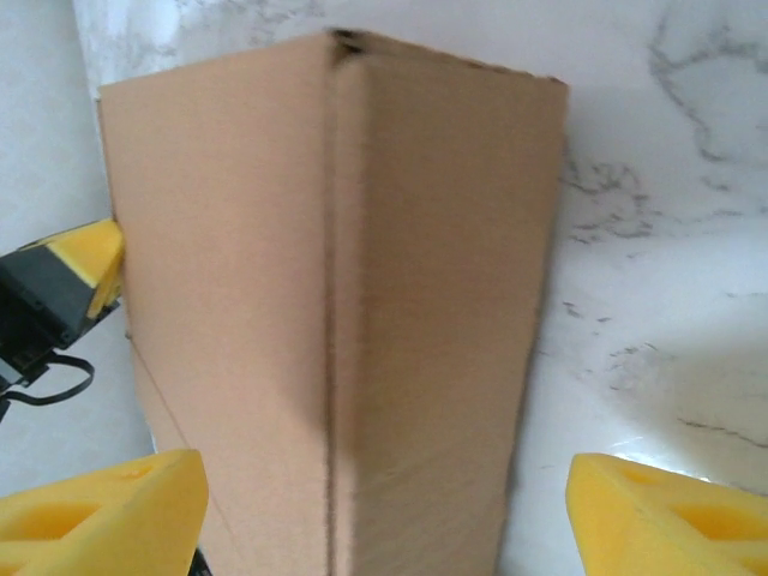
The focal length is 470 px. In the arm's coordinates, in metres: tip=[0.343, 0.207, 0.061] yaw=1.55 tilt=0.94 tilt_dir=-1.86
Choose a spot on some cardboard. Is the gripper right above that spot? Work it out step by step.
Cardboard: at (334, 198)
Spot straight below the gripper: (452, 444)
Error right in the image ≈ 0.003 m
Error up in the image ≈ 0.054 m
Image right, in the arm's axes = (cos(yaw), sin(yaw)) = (cos(1.55), sin(1.55)) = (0.021, 1.000)
Image up, in the arm's axes = (-sin(yaw), cos(yaw)) = (-1.000, 0.021)
Move = error right × image right + error up × image up = 0.003 × (0.021, 1.000) + 0.054 × (-1.000, 0.021) = (-0.054, 0.004) m
Target = tip + move = (0.343, 0.207) + (-0.054, 0.004) = (0.289, 0.211) m
Distance to move = √((-0.054)² + 0.004²) = 0.054 m
Lined up (within 0.02 m)? 0.054 ≥ 0.02, so no
